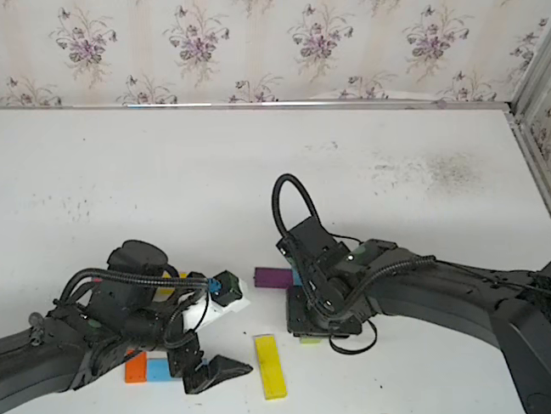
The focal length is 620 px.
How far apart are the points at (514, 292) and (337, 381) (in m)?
0.424
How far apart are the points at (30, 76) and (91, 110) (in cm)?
13.6
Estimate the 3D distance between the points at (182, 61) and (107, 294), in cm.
62.4
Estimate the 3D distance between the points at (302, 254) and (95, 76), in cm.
64.6
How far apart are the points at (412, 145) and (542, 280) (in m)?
0.684
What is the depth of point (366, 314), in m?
0.681
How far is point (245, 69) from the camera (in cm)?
122.0
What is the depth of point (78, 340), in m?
0.624
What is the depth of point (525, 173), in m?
1.144
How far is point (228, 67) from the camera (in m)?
1.214
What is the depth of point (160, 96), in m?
1.260
